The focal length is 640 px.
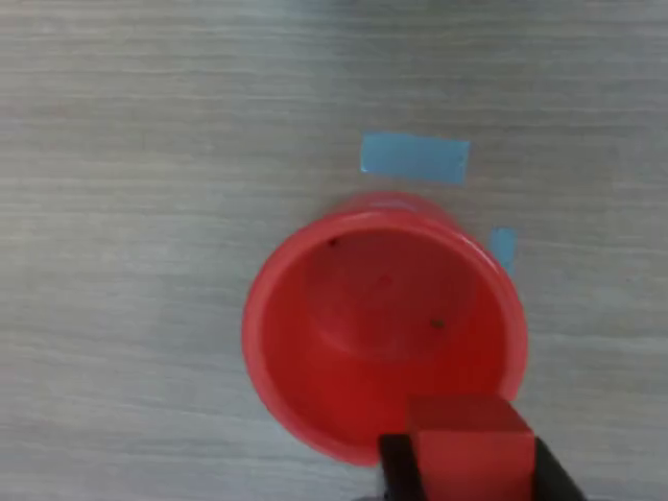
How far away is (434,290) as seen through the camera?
275mm

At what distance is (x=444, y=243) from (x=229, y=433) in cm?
17.1

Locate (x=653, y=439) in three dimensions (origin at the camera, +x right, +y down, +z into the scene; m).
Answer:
(0.146, 0.085, 0.292)

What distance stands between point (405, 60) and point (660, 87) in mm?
98

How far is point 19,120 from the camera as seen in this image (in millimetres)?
281

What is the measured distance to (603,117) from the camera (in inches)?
10.00

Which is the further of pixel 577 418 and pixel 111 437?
pixel 111 437

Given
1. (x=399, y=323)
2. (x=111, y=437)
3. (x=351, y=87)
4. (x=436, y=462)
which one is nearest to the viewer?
(x=436, y=462)

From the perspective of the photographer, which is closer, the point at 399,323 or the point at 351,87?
the point at 351,87

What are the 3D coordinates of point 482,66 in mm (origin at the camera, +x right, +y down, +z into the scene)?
(59, -74, 253)

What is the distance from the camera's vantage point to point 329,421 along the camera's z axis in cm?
23.2

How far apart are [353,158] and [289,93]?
0.123ft

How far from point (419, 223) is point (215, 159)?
0.113 meters

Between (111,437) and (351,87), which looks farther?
(111,437)

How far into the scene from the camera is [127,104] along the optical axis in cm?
27.3

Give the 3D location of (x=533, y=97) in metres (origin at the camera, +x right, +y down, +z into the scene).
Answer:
(0.080, -0.061, 0.255)

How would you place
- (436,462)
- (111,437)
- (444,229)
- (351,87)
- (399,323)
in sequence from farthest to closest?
(111,437) > (399,323) > (351,87) > (444,229) > (436,462)

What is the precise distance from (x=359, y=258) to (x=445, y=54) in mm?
90

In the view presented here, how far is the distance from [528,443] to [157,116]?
208 millimetres

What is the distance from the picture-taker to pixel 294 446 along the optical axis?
314 mm

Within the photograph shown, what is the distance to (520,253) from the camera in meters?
0.274

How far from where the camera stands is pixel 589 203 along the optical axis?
0.264m

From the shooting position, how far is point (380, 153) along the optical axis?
268 millimetres
